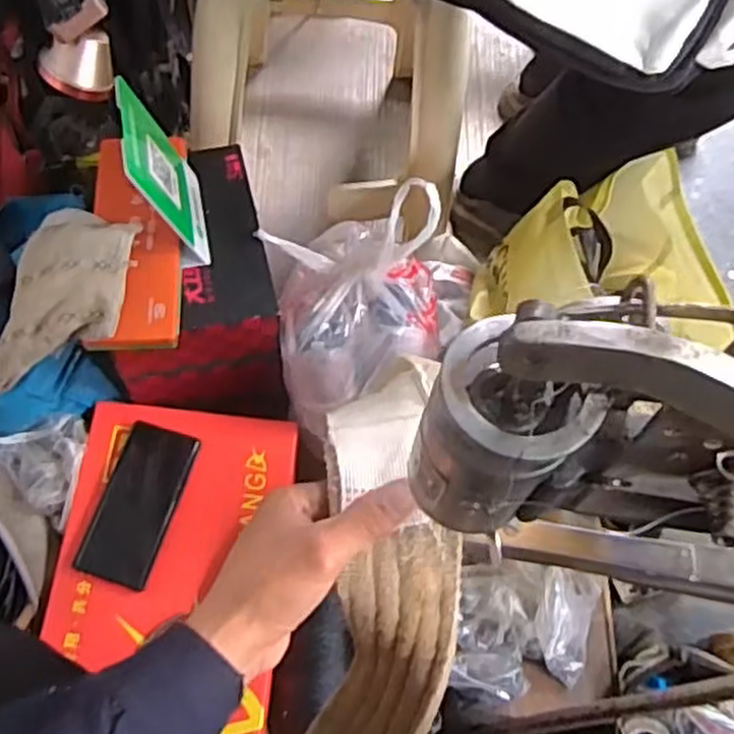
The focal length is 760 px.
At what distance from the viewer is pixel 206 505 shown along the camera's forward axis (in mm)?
727

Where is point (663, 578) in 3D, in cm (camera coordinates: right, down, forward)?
(16.0, 11.7, 43.9)

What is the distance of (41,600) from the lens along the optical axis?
666mm

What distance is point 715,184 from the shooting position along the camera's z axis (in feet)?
3.698

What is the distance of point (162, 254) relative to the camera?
27.70 inches

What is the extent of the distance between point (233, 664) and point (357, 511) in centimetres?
9.9

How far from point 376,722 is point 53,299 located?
432 mm

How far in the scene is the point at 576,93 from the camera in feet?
2.439

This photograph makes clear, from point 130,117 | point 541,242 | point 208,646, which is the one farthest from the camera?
point 541,242

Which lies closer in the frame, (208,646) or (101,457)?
(208,646)

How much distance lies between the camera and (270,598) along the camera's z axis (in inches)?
14.88

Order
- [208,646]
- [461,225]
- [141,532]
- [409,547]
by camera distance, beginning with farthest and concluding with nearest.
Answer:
[461,225]
[141,532]
[409,547]
[208,646]

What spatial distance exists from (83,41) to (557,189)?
48.9 cm

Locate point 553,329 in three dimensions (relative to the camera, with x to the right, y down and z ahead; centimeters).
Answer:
(5.1, -1.0, 22.3)

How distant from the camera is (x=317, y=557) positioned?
0.383 meters

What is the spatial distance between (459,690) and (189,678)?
399 mm

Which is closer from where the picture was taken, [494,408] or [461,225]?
[494,408]

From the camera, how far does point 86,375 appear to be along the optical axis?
2.482 feet

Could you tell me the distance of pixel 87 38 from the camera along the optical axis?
74.1cm

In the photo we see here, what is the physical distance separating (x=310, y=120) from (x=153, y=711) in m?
0.911

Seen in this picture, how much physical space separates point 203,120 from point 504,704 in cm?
66.9

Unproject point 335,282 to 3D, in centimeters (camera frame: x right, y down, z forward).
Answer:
(-3.4, -8.6, 78.1)

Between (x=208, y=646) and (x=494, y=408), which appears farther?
(x=208, y=646)
